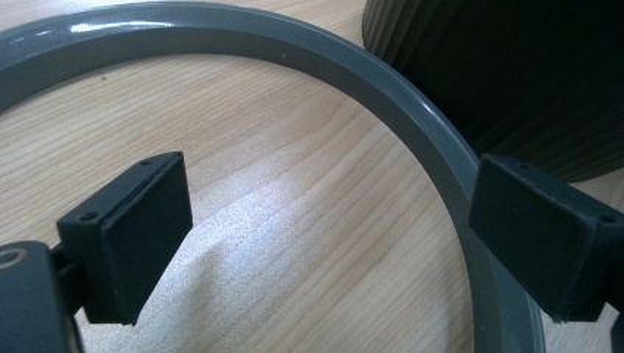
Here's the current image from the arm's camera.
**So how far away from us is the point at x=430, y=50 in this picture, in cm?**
roughly 15.0 cm

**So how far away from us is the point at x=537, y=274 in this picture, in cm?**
roughly 7.4 cm

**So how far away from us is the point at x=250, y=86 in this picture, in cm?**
roughly 17.3 cm

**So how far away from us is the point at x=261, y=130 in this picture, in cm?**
roughly 16.1 cm

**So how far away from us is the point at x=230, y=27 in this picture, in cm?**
roughly 16.9 cm

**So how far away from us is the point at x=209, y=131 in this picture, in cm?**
roughly 15.5 cm

